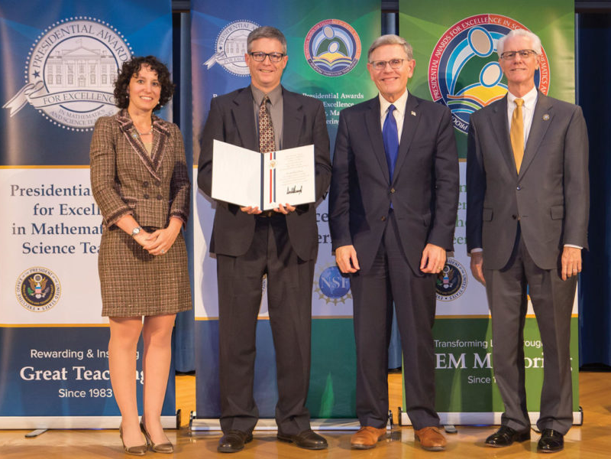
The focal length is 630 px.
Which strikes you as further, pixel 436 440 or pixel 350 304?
pixel 350 304

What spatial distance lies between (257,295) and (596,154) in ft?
10.9

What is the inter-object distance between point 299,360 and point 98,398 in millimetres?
1241

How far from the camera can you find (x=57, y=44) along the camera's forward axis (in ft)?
11.3

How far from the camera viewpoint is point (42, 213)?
346cm

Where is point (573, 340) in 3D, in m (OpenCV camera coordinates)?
(1.48, 0.61, 3.46)

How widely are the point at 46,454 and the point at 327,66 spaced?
8.16 ft

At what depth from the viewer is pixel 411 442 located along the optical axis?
10.4 ft

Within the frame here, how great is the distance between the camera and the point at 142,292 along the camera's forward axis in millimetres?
2958

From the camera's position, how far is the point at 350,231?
3134mm

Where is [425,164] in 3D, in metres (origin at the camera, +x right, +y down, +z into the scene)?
(0.58, -0.32, 3.05)

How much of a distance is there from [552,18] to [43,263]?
315 cm

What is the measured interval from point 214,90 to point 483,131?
57.8 inches

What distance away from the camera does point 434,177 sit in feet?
10.2

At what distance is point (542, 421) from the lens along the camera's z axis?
3.06 m

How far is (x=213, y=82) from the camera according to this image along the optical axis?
348 centimetres

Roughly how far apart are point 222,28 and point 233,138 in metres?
0.78

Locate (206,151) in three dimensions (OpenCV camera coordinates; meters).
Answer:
(-0.48, -0.38, 3.03)

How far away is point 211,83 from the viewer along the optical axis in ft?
11.4

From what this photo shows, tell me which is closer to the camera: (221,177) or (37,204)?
(221,177)

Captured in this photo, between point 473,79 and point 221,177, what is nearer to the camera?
point 221,177
